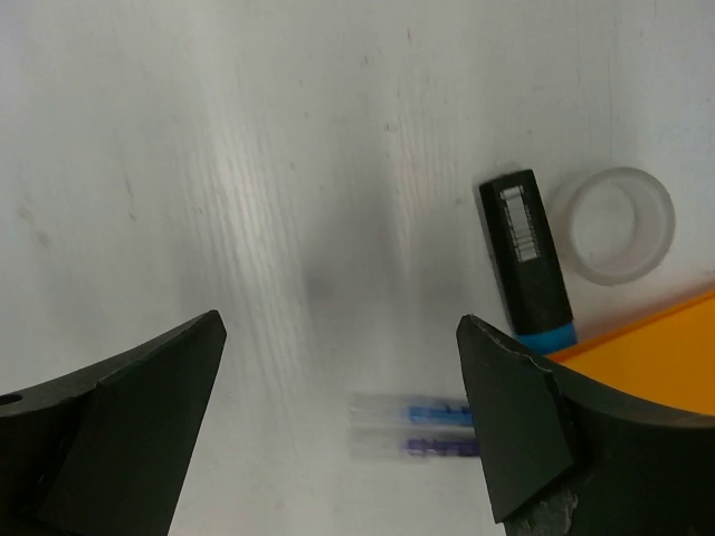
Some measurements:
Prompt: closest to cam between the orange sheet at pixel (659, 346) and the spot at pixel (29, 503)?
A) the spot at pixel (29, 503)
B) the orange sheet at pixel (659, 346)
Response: A) the spot at pixel (29, 503)

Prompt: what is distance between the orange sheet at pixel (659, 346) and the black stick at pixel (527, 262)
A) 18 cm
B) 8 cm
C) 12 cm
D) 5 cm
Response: B) 8 cm

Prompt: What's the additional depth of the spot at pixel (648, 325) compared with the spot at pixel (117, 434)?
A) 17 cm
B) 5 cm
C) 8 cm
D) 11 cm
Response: D) 11 cm

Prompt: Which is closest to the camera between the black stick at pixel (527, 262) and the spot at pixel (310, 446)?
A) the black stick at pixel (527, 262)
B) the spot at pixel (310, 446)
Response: A) the black stick at pixel (527, 262)

